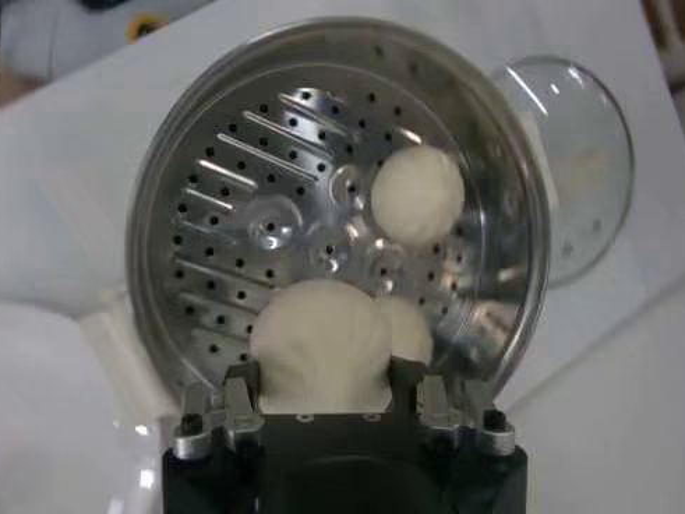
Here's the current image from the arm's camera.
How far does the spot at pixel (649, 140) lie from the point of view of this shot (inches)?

Approximately 25.9 inches.

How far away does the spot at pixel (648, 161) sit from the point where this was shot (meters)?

Depth: 0.660 meters.

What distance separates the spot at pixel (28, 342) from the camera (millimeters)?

Looks like 418 millimeters.

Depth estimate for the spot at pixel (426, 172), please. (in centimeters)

Close to 34.9 centimeters.

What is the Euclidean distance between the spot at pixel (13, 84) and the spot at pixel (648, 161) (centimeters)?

Just about 121.8 centimeters.

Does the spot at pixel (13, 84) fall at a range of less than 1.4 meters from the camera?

yep

